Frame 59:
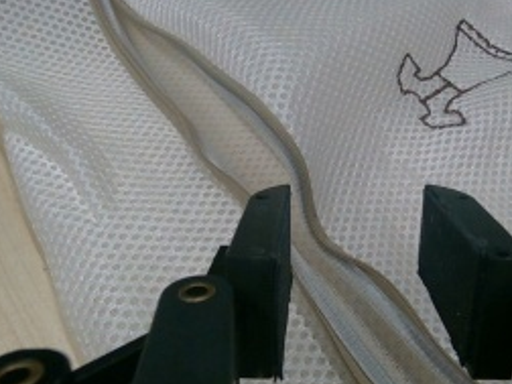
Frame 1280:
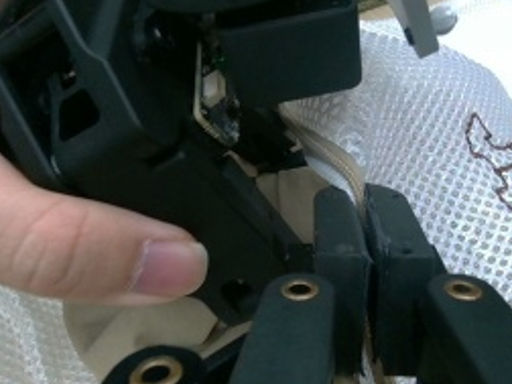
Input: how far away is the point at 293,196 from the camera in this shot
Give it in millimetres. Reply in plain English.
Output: The depth of the point at 293,196 is 157 millimeters.
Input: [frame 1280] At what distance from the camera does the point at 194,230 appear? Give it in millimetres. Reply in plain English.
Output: The depth of the point at 194,230 is 84 millimeters.
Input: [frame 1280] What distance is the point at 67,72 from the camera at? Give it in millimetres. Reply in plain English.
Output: As far as I can tell, the point at 67,72 is 75 millimeters from the camera.
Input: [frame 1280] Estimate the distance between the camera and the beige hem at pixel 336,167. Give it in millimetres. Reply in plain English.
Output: Along the camera's viewing axis, the beige hem at pixel 336,167 is 154 millimeters out.
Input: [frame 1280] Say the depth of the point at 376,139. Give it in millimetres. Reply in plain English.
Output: The point at 376,139 lies at roughly 163 millimeters from the camera.
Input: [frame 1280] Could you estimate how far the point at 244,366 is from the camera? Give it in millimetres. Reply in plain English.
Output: The point at 244,366 has a depth from the camera of 69 millimeters.
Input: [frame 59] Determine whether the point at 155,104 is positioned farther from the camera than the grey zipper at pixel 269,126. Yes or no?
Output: yes
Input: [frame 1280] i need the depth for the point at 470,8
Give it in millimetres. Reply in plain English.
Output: The z-distance from the camera to the point at 470,8 is 370 millimeters.
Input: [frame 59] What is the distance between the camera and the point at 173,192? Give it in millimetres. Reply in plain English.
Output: The distance between the lens and the point at 173,192 is 184 millimeters.
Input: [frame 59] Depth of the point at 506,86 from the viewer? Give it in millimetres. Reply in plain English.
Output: The estimated depth of the point at 506,86 from the camera is 205 millimeters.
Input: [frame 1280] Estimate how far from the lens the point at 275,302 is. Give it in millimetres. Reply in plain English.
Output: Relative to the camera, the point at 275,302 sits at a depth of 85 millimeters.
